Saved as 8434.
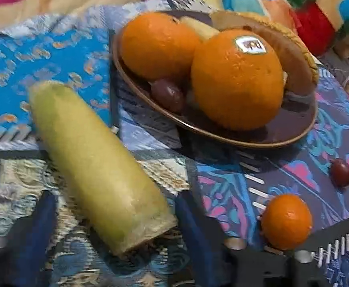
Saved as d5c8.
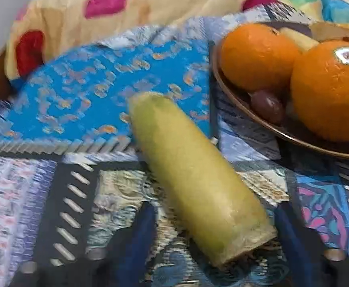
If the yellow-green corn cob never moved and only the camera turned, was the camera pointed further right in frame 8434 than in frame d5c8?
yes
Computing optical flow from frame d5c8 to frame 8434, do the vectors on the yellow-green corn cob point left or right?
left
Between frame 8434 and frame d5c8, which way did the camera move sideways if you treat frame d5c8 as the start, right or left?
right
